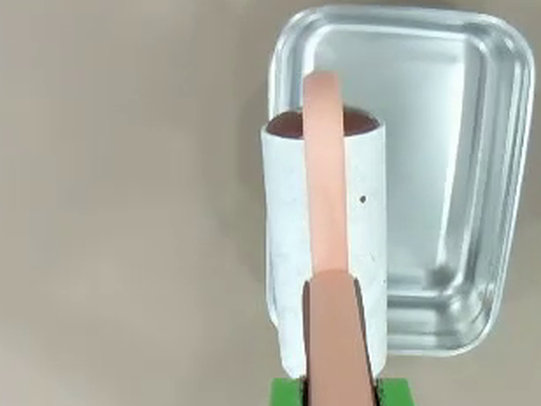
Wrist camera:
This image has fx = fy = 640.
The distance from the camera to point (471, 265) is 37.1 cm.
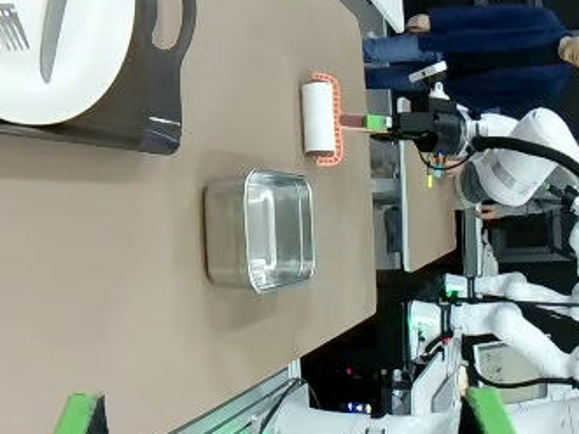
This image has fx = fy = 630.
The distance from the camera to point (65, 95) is 43.3 cm.
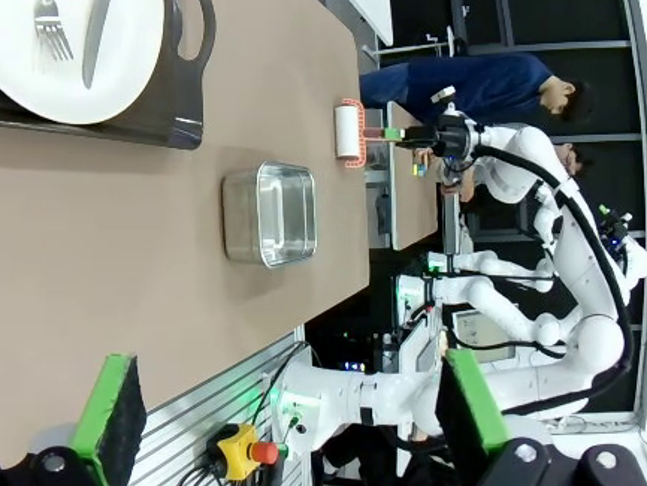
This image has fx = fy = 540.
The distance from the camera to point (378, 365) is 213.6 cm.
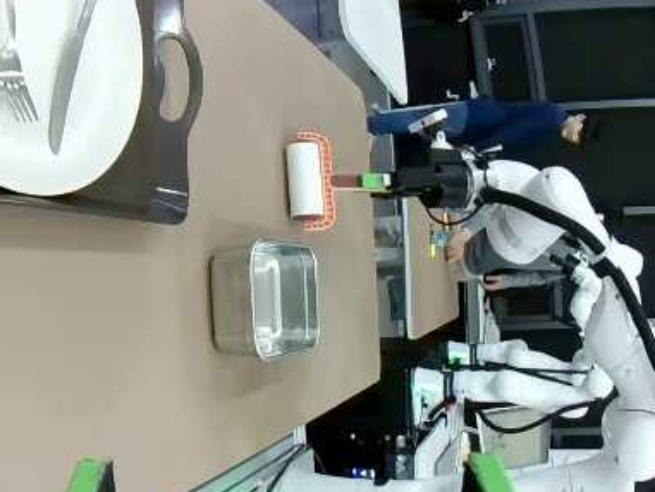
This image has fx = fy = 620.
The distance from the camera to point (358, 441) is 217.9 cm.
